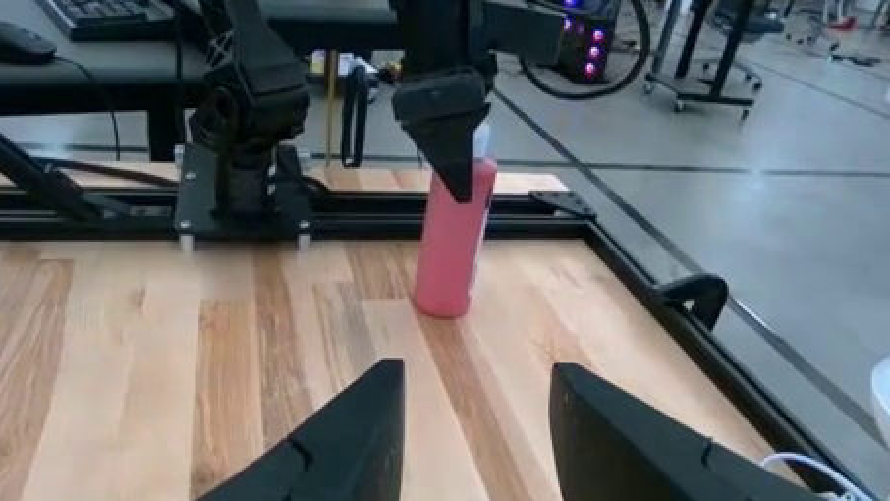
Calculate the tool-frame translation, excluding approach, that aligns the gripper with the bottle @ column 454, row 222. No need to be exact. 2 cm right, 8 cm down
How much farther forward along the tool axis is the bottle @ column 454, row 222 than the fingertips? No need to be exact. 39 cm
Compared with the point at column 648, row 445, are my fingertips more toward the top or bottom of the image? top
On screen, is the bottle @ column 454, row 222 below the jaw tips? no
